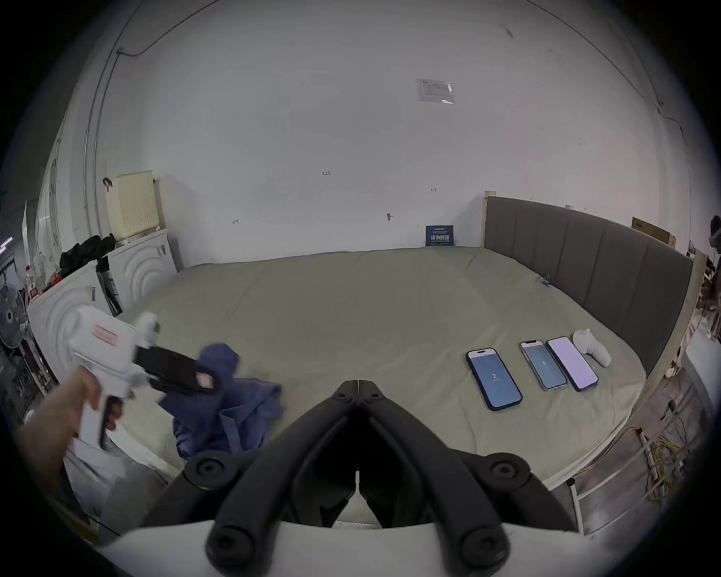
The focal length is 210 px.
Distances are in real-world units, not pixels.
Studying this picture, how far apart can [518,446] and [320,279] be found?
799 millimetres

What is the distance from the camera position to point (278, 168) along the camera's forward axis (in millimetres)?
1059

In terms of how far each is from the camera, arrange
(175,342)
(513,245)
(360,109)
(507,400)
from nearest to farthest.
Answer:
(507,400), (175,342), (513,245), (360,109)

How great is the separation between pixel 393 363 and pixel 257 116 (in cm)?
144.9

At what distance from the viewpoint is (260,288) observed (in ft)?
2.617

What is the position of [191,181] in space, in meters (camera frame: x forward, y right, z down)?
(1.050, -1.172, -0.747)

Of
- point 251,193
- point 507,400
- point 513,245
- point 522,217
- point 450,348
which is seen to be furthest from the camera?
point 251,193

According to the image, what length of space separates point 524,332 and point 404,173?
1010 mm

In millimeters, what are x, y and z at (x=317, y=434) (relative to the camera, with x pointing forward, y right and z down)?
(64, -16, 52)

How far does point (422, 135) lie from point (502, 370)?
120.8 centimetres

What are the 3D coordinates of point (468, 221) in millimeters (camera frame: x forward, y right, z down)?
(1168, 667, -418)

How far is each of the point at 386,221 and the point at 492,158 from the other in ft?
2.637

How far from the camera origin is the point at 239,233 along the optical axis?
122.2 cm

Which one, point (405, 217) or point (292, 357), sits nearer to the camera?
point (292, 357)

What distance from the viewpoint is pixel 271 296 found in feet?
2.359

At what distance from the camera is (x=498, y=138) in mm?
927

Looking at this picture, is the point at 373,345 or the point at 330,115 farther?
the point at 330,115

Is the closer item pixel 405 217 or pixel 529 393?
pixel 529 393

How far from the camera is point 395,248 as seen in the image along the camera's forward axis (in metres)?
1.179

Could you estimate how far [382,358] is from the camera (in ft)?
1.410

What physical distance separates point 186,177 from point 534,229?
203.5 centimetres

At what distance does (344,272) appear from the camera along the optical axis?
2.936 feet

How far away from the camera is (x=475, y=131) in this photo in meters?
0.928
